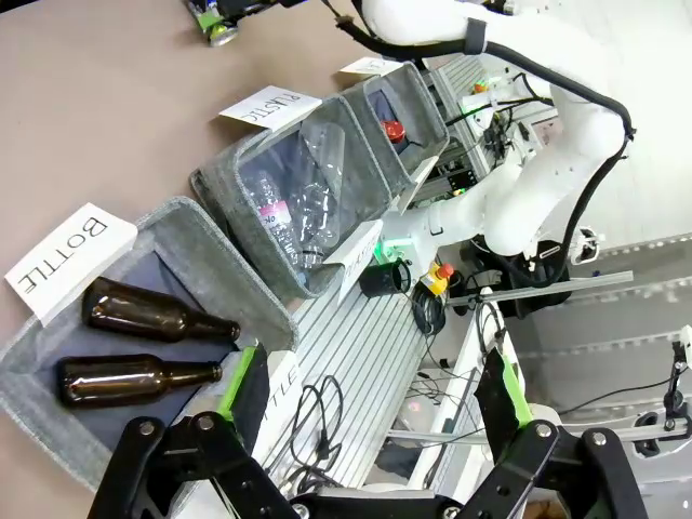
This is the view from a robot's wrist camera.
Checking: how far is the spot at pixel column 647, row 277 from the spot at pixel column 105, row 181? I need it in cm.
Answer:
346.2 cm
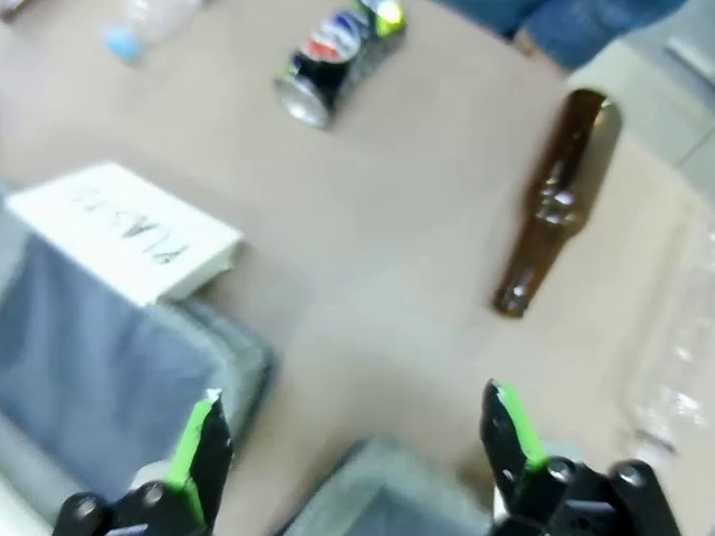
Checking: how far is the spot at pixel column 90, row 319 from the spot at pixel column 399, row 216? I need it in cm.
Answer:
25.4 cm
